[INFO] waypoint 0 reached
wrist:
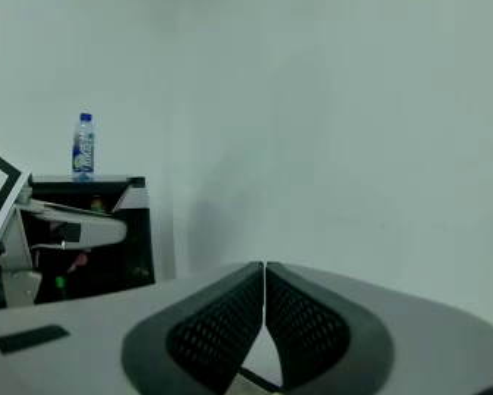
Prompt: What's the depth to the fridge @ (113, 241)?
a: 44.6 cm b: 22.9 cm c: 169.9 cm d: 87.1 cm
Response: b: 22.9 cm

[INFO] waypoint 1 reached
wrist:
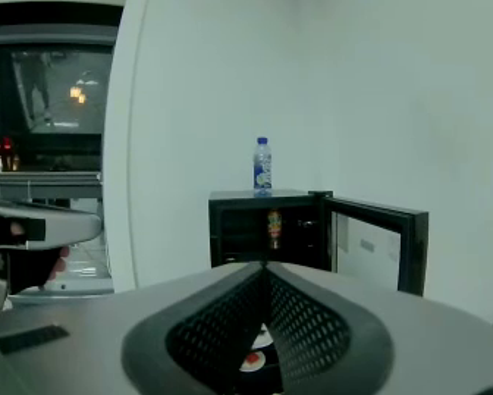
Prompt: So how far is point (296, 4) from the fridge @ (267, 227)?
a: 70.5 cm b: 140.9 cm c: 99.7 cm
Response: b: 140.9 cm

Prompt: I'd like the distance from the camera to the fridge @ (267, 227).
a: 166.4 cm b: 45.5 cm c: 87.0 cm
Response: c: 87.0 cm

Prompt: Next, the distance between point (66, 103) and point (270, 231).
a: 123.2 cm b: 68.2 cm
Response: a: 123.2 cm

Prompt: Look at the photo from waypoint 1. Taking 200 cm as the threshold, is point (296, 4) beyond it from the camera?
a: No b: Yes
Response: a: No

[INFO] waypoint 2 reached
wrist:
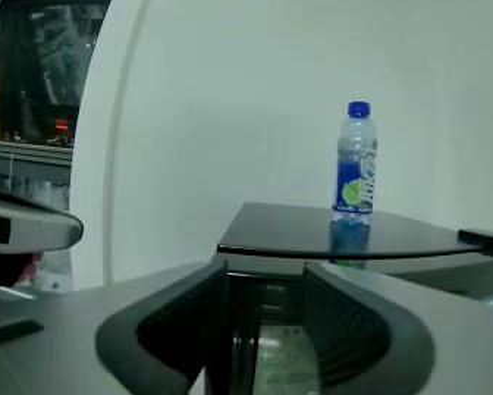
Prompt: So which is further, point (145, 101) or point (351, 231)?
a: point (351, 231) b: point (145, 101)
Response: b: point (145, 101)

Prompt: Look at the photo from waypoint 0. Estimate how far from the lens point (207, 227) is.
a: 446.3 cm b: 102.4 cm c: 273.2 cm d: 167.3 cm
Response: b: 102.4 cm

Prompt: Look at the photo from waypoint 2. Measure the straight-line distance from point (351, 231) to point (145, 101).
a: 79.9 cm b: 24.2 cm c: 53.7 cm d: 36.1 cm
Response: c: 53.7 cm

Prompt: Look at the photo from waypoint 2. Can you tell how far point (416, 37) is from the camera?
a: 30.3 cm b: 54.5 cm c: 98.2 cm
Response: b: 54.5 cm

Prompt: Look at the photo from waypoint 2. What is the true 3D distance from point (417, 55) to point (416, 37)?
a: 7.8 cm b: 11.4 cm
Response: a: 7.8 cm

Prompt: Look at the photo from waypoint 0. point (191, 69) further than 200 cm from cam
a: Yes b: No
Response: b: No

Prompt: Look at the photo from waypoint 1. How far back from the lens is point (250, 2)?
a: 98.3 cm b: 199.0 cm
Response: a: 98.3 cm

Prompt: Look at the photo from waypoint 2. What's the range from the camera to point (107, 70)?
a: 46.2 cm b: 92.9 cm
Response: a: 46.2 cm

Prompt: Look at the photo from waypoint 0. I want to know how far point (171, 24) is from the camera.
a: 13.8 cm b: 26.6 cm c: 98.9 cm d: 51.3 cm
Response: c: 98.9 cm

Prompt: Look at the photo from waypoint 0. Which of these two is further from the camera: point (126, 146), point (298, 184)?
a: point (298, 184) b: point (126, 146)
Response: b: point (126, 146)

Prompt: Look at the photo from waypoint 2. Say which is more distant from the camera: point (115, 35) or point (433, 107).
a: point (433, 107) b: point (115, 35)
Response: a: point (433, 107)

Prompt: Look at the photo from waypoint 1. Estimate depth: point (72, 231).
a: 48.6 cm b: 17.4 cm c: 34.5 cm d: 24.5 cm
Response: b: 17.4 cm

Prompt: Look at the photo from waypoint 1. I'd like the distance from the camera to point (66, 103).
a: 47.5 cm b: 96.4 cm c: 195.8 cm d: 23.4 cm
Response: b: 96.4 cm

